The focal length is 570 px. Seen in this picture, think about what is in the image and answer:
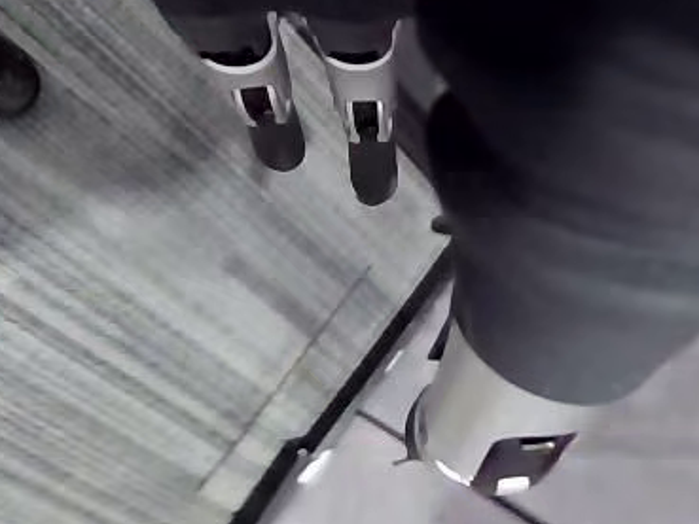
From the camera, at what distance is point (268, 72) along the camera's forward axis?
0.171 m

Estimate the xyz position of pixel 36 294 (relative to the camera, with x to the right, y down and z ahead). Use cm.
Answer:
(-30.8, 3.3, 63.7)

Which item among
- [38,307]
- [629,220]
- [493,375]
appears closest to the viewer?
[629,220]

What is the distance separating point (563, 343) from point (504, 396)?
0.025m

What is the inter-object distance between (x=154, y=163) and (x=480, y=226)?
0.631 m

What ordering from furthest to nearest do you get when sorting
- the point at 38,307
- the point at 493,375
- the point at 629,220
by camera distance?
the point at 38,307
the point at 493,375
the point at 629,220

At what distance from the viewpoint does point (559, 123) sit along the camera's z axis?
0.205 ft

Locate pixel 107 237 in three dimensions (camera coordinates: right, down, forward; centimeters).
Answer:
(-25.0, -2.5, 65.6)

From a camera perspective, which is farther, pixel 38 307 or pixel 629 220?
pixel 38 307

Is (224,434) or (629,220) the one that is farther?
(224,434)

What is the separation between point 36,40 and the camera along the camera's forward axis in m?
0.595

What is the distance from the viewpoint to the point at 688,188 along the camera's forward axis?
0.189 ft

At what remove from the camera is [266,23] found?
0.127 metres

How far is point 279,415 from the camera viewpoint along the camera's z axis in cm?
76.2

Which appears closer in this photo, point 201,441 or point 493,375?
point 493,375

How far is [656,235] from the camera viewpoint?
6.2 cm

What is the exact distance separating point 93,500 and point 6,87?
0.440m

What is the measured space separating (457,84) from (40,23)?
2.083 ft

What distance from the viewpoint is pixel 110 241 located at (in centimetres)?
66.0

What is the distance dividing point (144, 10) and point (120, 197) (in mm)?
193

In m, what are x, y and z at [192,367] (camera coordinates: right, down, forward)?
(-0.182, 0.127, 0.720)

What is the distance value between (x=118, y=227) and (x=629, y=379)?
637mm

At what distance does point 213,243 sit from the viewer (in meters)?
0.712
